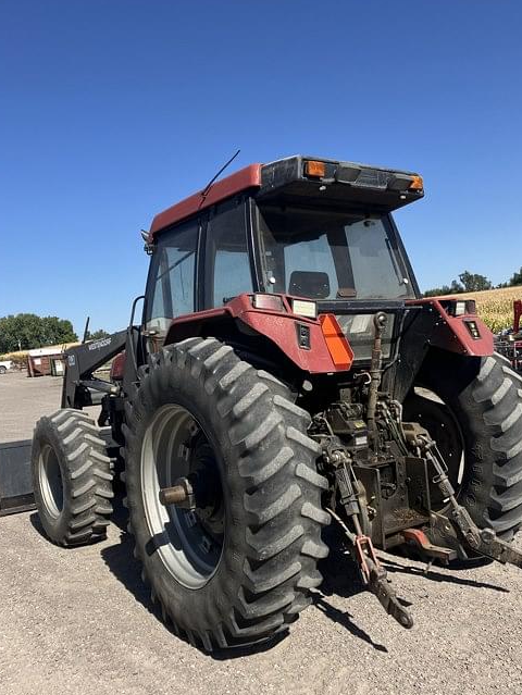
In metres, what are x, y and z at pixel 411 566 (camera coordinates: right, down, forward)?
(1.02, 1.47, 4.03)

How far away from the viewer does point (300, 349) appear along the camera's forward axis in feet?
10.2

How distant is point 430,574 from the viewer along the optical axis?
12.7ft

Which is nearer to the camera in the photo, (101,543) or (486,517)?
(486,517)

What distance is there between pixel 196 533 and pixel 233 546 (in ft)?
3.11

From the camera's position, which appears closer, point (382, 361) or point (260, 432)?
point (260, 432)

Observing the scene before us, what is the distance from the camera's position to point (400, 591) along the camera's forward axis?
144 inches

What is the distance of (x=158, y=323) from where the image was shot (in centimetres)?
484

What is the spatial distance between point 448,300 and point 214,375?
167cm

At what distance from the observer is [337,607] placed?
351 cm

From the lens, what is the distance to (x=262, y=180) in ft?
12.0

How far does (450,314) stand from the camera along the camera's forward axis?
12.3ft

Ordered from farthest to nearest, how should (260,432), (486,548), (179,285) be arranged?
(179,285) > (486,548) > (260,432)

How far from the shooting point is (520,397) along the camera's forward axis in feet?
12.6

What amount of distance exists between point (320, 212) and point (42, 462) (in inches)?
131

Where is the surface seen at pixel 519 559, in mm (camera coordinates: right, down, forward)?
(1405, 1154, 3252)

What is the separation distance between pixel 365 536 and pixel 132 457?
1552 mm

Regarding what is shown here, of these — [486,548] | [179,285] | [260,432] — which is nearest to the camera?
[260,432]

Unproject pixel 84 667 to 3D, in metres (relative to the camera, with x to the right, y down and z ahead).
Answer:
(-0.90, 1.62, 3.04)

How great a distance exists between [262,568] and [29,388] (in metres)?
28.0

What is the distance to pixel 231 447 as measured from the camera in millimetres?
2895

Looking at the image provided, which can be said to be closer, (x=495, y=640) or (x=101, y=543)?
(x=495, y=640)

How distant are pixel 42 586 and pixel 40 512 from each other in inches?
47.0
